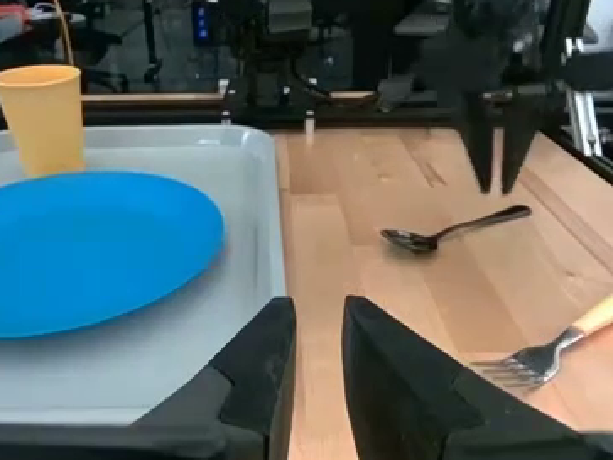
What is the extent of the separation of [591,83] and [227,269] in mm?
281

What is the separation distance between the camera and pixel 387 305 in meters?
0.386

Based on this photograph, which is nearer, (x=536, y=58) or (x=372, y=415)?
(x=372, y=415)

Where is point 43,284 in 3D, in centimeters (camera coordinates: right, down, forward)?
(-19.1, 4.0, 38.3)

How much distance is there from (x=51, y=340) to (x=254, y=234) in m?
0.188

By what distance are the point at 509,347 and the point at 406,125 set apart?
437mm

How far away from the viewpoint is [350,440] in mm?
282

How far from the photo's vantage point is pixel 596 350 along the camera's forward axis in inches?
13.81

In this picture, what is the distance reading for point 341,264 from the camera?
42.9cm

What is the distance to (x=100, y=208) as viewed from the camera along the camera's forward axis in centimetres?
49.1

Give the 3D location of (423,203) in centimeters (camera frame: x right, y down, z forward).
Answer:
(10.9, -2.5, 52.7)

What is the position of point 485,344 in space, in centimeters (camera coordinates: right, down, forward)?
(11.2, 7.2, 35.3)

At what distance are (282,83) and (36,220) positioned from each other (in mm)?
362

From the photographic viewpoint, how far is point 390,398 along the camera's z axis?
0.073 m

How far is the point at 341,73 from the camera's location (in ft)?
3.614

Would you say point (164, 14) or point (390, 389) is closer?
point (390, 389)

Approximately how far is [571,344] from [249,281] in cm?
21.6

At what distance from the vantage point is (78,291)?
376mm

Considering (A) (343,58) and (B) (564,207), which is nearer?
(B) (564,207)

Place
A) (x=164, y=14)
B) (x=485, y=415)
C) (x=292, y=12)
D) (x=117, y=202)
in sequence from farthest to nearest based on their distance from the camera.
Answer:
(x=164, y=14)
(x=292, y=12)
(x=117, y=202)
(x=485, y=415)

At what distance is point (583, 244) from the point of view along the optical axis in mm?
467

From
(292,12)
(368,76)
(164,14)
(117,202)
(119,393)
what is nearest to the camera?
(119,393)

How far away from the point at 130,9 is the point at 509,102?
324.2 centimetres
